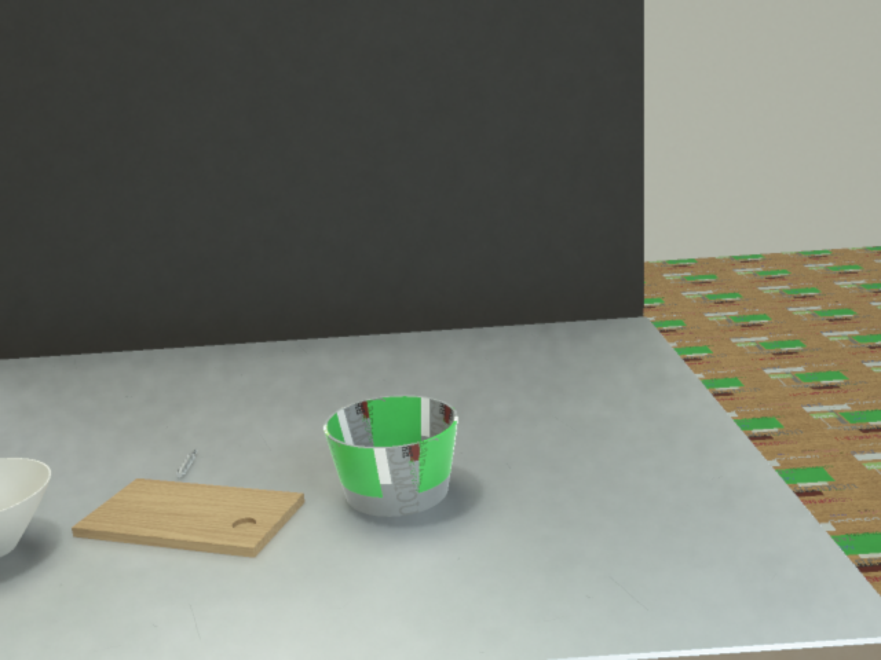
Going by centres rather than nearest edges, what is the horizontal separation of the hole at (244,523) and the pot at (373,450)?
12.2 centimetres.
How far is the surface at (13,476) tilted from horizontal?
58°.
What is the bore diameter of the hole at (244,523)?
1.8 centimetres.
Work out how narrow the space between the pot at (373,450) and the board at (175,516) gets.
3.0 centimetres.
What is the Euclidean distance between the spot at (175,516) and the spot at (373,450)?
16.4 centimetres.
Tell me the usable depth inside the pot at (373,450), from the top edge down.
5.7 centimetres.
